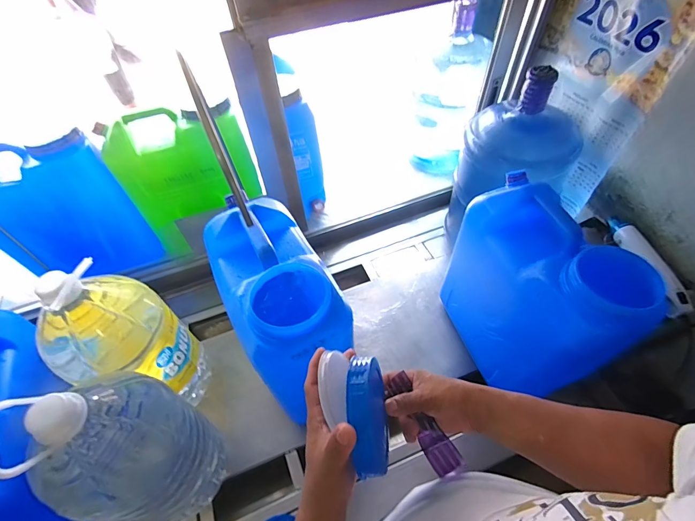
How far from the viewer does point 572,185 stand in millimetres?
904

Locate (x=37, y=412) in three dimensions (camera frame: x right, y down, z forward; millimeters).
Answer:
(-361, 177, 414)

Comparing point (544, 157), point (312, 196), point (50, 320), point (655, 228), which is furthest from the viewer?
point (312, 196)

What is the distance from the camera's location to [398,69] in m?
1.277

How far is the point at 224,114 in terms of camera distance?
87.6cm

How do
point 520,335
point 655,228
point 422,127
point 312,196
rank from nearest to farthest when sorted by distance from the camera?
point 520,335 → point 655,228 → point 312,196 → point 422,127

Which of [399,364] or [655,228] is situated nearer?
[655,228]

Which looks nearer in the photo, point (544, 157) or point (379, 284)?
point (544, 157)

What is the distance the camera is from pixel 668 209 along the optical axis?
683mm

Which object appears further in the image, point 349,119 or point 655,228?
point 349,119

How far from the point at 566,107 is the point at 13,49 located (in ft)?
8.533

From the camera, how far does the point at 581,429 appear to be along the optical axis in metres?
0.384

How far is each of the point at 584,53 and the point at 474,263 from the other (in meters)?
0.535

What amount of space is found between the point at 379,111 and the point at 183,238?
885mm

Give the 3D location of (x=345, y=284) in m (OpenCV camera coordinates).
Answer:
(-0.006, 0.074, 1.107)

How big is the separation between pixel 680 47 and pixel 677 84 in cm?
6.0

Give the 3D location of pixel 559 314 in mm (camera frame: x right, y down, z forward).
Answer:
(325, 83, 546)

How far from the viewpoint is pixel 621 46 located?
0.713m

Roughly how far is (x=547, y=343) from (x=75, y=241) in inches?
45.25

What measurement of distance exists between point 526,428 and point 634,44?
0.757 meters

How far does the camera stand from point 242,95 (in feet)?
2.329

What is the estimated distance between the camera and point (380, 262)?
1.074 metres

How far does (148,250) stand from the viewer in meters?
1.088
